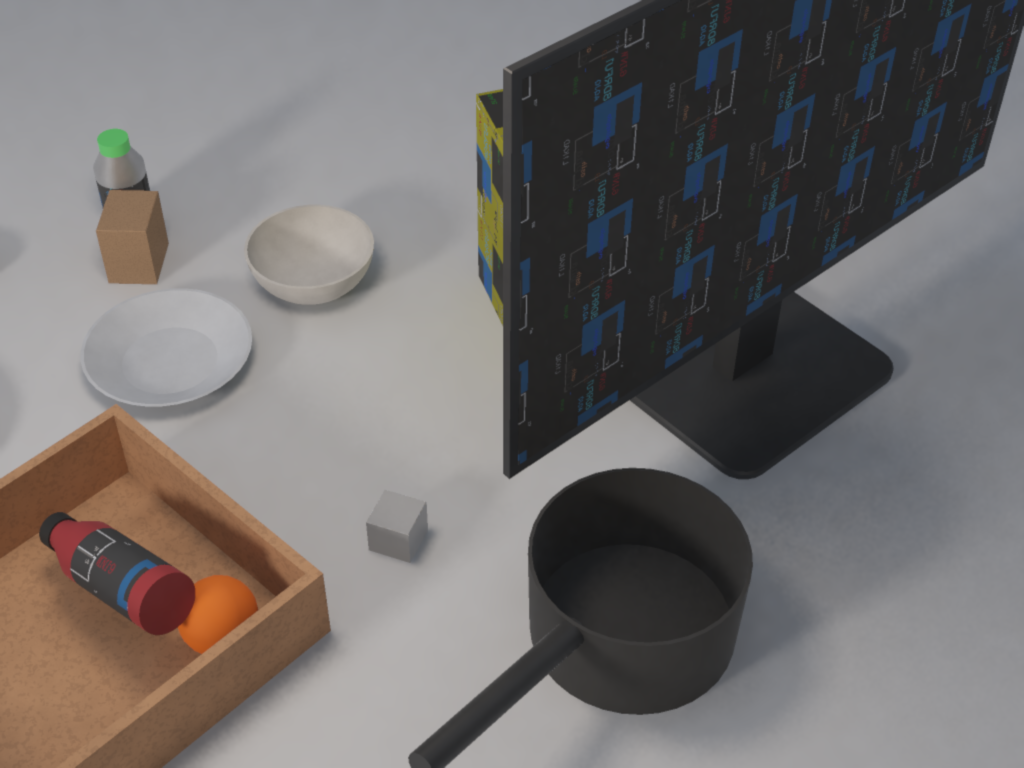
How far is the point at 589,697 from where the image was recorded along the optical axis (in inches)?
45.82

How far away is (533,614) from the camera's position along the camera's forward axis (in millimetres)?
1173

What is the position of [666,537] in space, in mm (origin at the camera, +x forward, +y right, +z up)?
(1259, 127, -127)

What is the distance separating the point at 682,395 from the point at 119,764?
58.9 centimetres

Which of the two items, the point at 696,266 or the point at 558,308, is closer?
the point at 558,308

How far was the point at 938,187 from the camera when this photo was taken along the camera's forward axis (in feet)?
4.744

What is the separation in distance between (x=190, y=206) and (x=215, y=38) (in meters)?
0.314

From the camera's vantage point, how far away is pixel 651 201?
3.678ft

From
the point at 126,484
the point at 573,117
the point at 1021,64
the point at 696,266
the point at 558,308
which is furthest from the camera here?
the point at 1021,64

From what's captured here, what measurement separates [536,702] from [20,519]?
452 millimetres

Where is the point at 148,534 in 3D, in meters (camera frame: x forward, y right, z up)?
(1.282, -0.305, -0.126)

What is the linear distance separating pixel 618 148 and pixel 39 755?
616mm

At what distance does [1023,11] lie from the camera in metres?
1.362

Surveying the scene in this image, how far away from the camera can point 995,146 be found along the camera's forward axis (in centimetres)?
166.9

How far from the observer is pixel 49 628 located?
1215 mm

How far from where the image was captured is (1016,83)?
1.753 meters

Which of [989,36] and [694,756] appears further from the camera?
[989,36]
